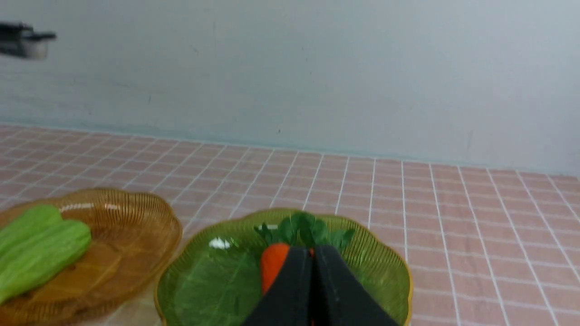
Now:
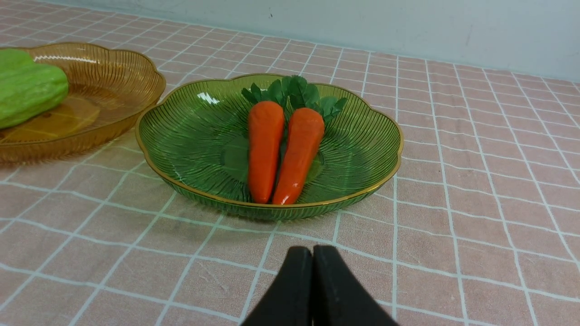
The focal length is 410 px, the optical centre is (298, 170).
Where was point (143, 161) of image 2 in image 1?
[159, 320]
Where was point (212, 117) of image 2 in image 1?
[225, 256]
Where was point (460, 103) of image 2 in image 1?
[467, 215]
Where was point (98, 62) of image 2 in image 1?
[118, 207]
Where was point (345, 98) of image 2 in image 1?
[353, 230]
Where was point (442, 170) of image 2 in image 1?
[454, 303]
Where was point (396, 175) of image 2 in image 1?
[411, 316]
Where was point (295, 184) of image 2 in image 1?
out of view
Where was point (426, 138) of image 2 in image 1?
[436, 263]
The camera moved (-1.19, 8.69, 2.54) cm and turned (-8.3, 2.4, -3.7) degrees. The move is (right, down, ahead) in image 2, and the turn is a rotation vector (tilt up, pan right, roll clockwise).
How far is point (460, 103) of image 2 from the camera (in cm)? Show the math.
Same point in image 1: (467, 215)
Lens distortion: small
With the camera's turn undone = (467, 215) rotated by (8.3, -2.4, 3.7) degrees = (445, 165)
Disparity in y = 165 - 103 = 62 px
Pixels from centre = 165 - 170 = -5 px
Depth = (focal length * move down - pixels from centre * move ahead) / disparity = (410 * 8.69 - (-5) * 2.54) / 62 = (3562.9 - (-12.7)) / 62 = 3575.6 / 62 = 57.7 cm
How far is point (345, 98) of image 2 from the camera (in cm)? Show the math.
Same point in image 1: (353, 230)
Lens distortion: small
With the camera's turn undone = (353, 230) rotated by (8.3, -2.4, 3.7) degrees = (333, 173)
Disparity in y = 173 - 98 = 75 px
Pixels from centre = 173 - 170 = 3 px
Depth = (focal length * move down - pixels from centre * move ahead) / disparity = (410 * 8.69 - 3 * 2.54) / 75 = (3562.9 - 7.62) / 75 = 3555.28 / 75 = 47.4 cm
